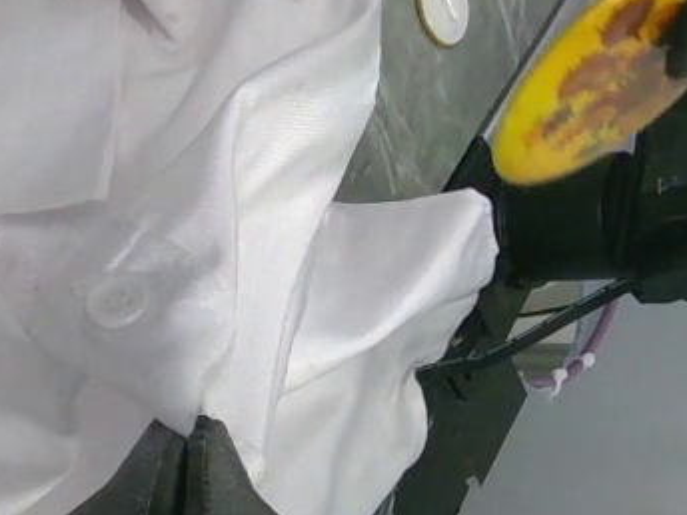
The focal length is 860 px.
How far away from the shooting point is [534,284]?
18.39 inches

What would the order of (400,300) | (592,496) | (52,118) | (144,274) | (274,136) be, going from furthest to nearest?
(592,496) > (400,300) > (52,118) > (274,136) > (144,274)

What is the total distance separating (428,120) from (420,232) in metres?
0.12

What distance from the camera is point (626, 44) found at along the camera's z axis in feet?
0.39

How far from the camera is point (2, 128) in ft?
0.68

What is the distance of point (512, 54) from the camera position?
507 millimetres

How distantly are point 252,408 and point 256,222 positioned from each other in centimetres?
3.7

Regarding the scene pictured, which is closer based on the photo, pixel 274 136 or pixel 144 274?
pixel 144 274

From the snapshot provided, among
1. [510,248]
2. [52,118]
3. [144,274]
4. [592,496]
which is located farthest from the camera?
[592,496]

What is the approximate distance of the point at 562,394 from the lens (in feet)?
1.73

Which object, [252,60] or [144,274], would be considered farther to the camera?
[252,60]

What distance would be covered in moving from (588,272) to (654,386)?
23.5cm

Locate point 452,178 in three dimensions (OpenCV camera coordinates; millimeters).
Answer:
(53, -39, 454)

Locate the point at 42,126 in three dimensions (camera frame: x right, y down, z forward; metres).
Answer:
(-0.073, -0.032, 0.206)

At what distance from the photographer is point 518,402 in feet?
1.60

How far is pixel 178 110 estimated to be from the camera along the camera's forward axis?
19.9 cm

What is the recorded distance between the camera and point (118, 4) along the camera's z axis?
217 mm

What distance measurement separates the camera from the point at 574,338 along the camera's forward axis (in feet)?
1.74

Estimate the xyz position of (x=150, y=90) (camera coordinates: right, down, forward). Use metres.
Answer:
(-0.047, -0.040, 0.208)

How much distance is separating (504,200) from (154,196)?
0.32 m

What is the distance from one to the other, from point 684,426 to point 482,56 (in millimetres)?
353

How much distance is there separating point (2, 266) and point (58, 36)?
61 mm

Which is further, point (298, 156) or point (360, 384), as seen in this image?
point (360, 384)
